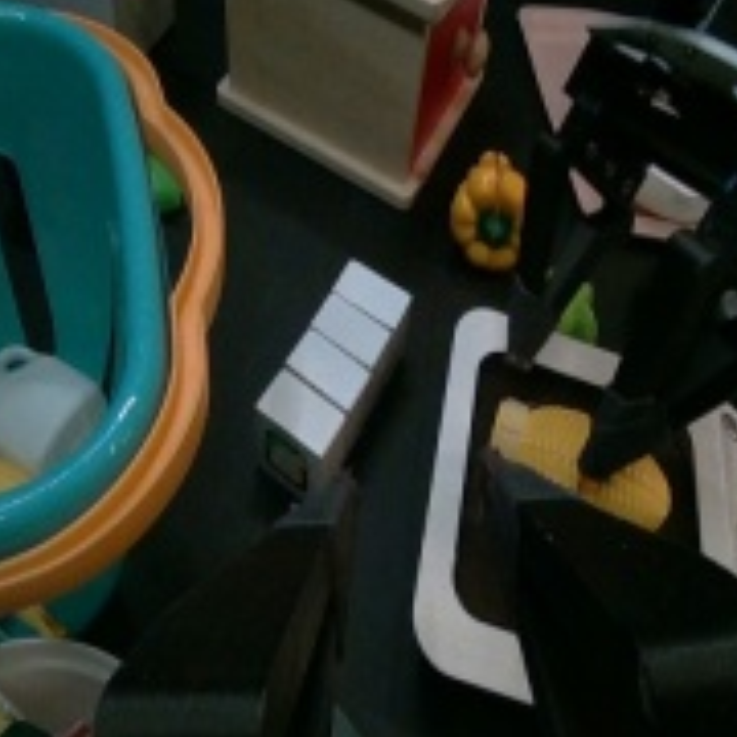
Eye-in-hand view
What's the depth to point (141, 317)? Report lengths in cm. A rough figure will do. 19
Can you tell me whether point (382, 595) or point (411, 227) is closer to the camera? point (382, 595)
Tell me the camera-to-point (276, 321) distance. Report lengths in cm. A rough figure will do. 37
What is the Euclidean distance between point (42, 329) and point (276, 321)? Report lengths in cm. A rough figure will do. 12
